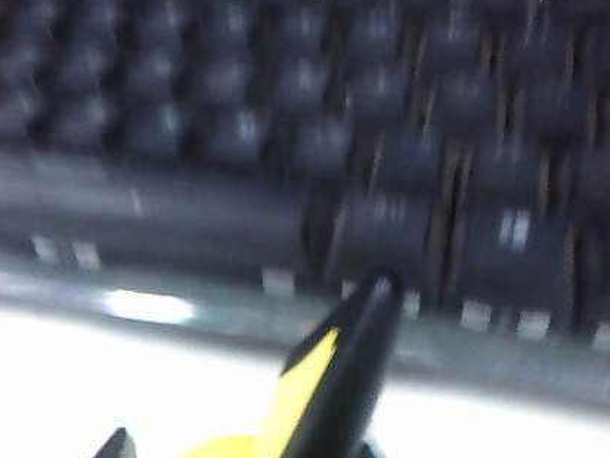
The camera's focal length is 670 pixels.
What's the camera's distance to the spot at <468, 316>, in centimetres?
13.1 centimetres.
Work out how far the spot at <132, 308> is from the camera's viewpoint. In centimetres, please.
14.5 centimetres.
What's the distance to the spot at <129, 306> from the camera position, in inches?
5.7 inches.
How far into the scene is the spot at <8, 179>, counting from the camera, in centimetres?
14.9 centimetres.
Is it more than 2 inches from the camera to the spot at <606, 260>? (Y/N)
Y.
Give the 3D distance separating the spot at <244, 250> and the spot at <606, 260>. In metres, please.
0.068 metres.
